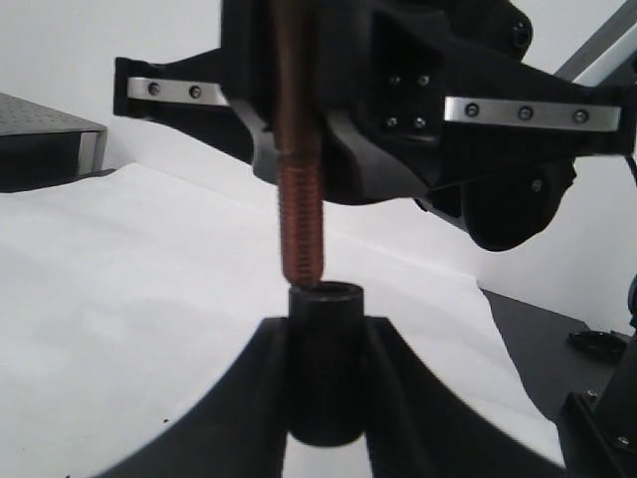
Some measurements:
* **farther of the spot at [300, 244] and the spot at [615, 110]:** The spot at [615, 110].
* **the spot at [241, 369] z-depth:** 9 cm.
* **viewer distance to the spot at [225, 304]:** 46 cm.
* **distance camera to the spot at [455, 418]:** 7 cm.
* **closest between the spot at [559, 399] and the spot at [51, 350]:** The spot at [51, 350].
